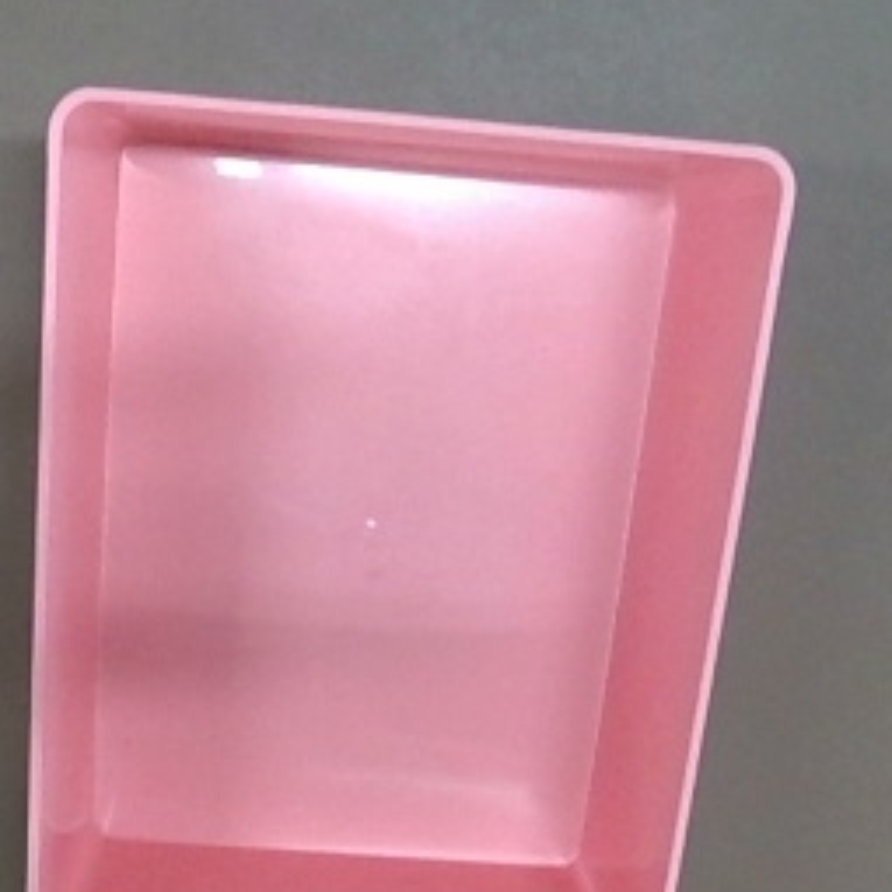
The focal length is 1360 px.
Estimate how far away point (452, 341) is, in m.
0.545
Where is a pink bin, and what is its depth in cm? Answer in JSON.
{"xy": [404, 383], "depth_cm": 54.9}
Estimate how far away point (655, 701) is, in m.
0.528
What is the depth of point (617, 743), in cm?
56.7
